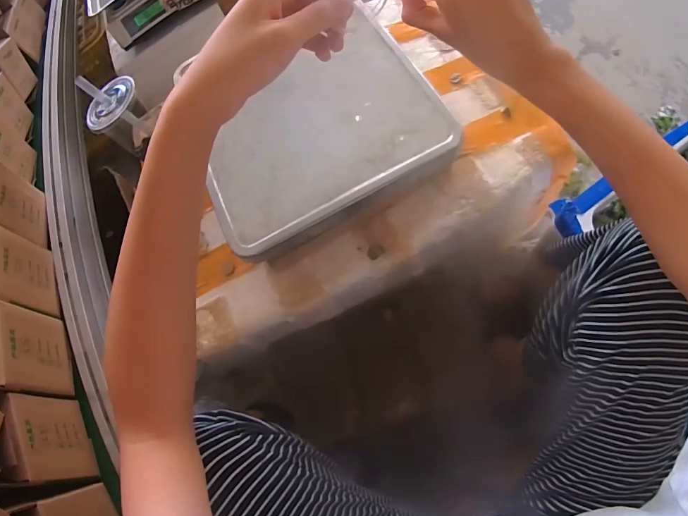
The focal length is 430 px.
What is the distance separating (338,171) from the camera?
465 mm

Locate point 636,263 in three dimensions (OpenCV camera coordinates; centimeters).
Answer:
(22.7, 0.9, 28.3)

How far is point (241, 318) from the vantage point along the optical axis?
517mm

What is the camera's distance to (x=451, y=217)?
51.7cm

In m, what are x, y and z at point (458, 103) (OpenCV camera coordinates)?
(0.153, -0.209, 0.545)

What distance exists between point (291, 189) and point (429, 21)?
0.248 metres

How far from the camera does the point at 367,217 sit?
52.2 centimetres

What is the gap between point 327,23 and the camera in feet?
0.797

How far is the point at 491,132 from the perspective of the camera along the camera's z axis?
523mm

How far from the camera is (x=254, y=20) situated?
218 millimetres

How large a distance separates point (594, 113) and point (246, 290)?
0.426 metres

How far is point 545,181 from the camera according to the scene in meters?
0.523

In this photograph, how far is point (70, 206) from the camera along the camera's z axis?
1.706 feet

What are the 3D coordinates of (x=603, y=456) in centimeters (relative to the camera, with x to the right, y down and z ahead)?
(23.3, 19.4, 32.0)
